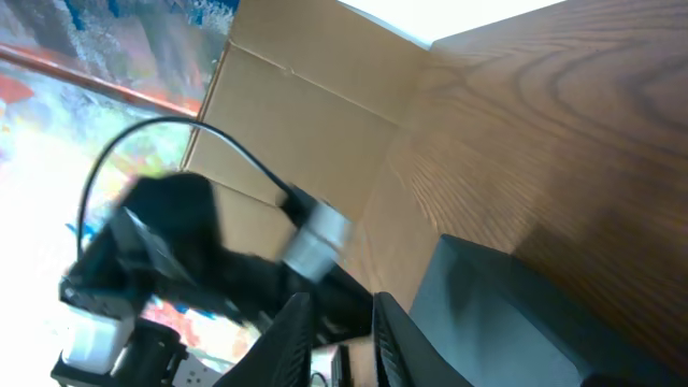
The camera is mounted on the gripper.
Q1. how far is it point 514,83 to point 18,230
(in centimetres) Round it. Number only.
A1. 144

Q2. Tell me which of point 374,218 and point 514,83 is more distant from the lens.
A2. point 374,218

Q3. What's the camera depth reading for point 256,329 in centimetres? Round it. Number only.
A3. 28

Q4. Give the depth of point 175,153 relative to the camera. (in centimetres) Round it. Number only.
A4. 105

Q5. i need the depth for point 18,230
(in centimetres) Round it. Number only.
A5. 111

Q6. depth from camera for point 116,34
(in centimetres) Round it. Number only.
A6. 94

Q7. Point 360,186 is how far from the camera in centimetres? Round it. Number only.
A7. 106

